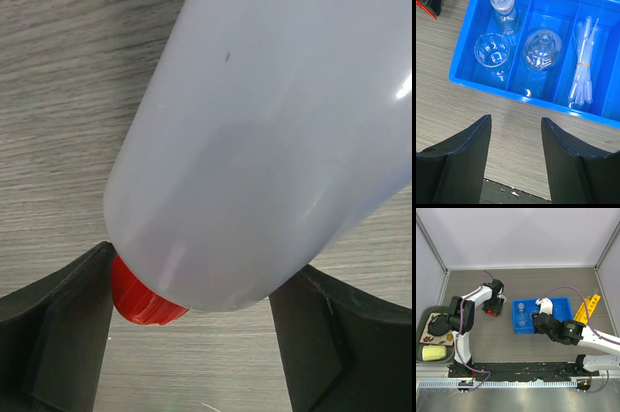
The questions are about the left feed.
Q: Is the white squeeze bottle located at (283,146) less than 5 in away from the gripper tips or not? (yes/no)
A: yes
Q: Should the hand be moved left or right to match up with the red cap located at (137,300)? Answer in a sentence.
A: For alignment with the red cap located at (137,300), the direction of travel is left.
